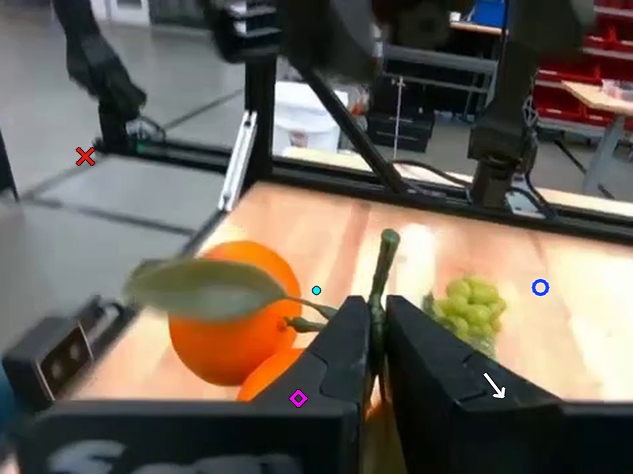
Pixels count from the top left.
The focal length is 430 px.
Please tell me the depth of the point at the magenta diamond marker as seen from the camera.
5.8 centimetres
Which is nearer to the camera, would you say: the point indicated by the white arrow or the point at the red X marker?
the point indicated by the white arrow
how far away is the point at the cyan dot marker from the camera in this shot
45.1 centimetres
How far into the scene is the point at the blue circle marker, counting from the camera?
48.9 centimetres
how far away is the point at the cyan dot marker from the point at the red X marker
279.4 centimetres
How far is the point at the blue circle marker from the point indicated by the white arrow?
49.6 centimetres
